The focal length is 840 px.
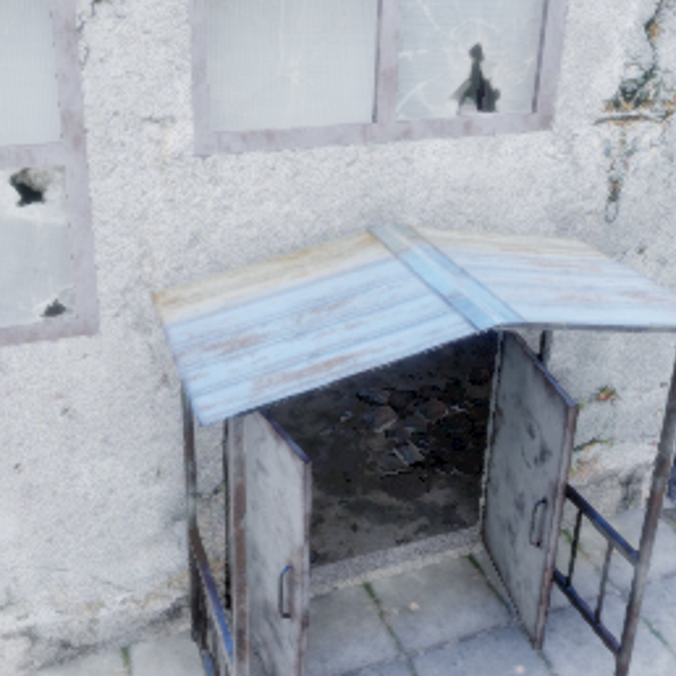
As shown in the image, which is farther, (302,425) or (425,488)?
(302,425)

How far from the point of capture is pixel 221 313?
514 centimetres

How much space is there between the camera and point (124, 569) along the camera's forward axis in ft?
21.5

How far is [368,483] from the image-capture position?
852 cm

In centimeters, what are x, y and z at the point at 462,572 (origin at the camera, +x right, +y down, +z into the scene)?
(108, 197, 767)

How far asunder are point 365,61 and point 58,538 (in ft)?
31.7

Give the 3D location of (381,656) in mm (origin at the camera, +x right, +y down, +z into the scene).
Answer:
(333, 2381, 6891)

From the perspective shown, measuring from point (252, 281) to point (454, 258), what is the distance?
1326 millimetres

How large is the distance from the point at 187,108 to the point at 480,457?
5.25 metres

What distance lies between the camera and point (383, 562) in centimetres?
761

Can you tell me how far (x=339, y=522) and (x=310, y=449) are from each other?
1.13 meters

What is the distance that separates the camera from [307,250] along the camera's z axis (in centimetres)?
571

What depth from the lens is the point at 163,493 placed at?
6.35m

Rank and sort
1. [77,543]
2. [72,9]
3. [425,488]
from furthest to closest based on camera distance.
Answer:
[425,488] → [77,543] → [72,9]

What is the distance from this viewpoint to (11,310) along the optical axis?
451 inches

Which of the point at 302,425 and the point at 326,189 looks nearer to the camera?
the point at 326,189

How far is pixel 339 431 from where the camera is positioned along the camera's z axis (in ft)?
30.4

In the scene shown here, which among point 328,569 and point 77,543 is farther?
point 328,569

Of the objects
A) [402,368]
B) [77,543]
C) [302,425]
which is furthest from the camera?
[402,368]

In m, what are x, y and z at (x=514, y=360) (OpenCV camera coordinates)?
(1.39, 0.13, 6.69)

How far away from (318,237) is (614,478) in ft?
13.5

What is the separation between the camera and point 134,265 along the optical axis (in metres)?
5.43

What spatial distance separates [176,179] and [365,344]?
1.69 meters
